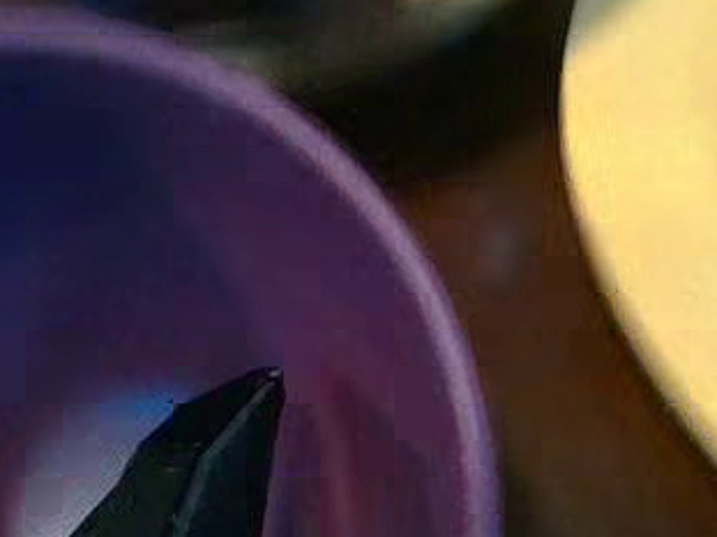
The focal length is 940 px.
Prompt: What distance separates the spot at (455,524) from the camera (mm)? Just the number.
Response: 92

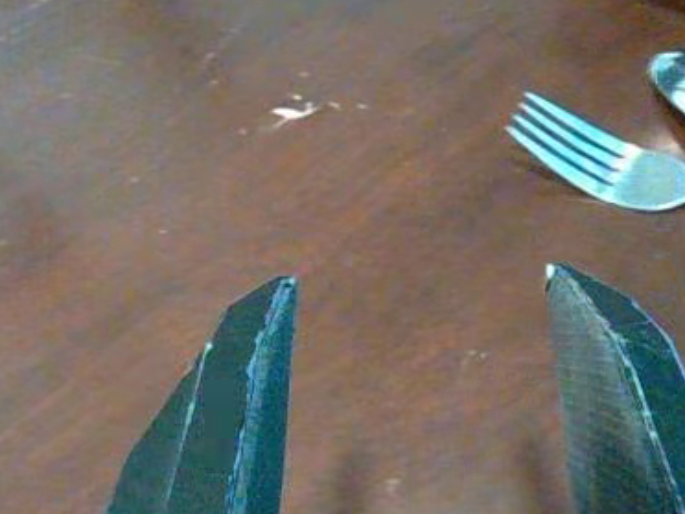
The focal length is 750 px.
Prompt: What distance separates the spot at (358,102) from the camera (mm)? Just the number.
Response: 275

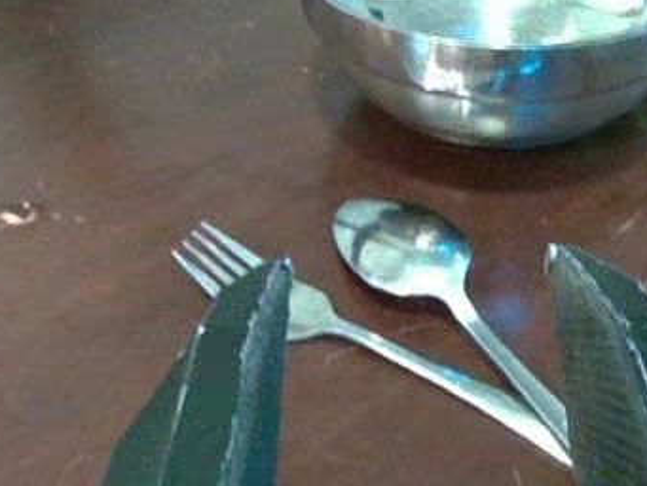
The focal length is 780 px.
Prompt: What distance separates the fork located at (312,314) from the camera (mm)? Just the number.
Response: 267

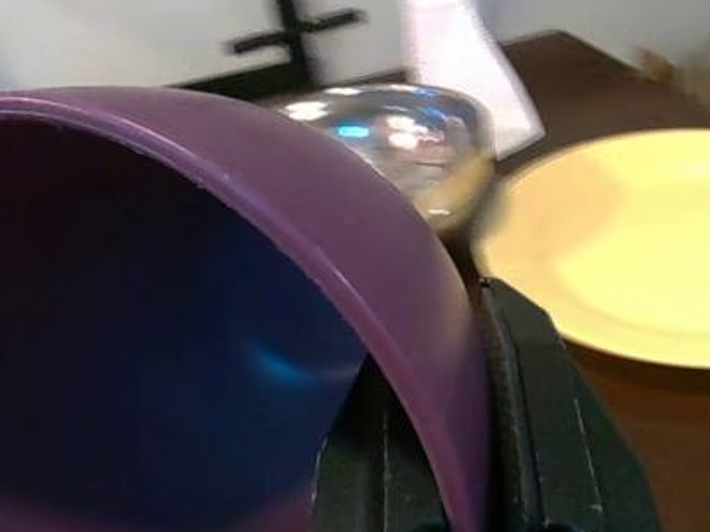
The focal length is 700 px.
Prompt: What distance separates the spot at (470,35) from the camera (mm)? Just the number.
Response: 502

